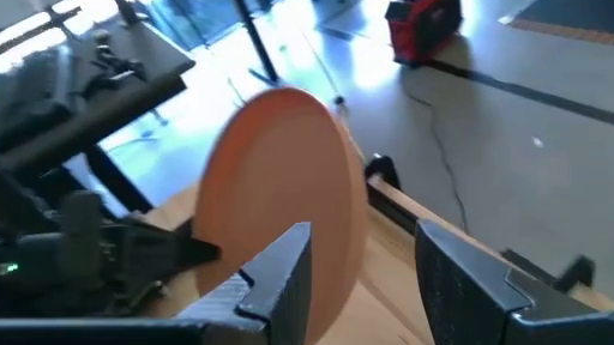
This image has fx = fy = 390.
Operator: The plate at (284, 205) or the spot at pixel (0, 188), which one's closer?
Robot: The plate at (284, 205)
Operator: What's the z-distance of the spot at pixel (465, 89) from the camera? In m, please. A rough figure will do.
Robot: 2.09 m
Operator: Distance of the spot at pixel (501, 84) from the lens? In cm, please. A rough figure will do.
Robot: 202 cm
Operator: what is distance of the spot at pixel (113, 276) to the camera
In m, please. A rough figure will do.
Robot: 0.28 m
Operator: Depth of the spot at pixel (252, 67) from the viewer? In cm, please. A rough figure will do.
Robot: 316 cm
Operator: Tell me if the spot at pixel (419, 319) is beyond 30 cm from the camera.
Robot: Yep
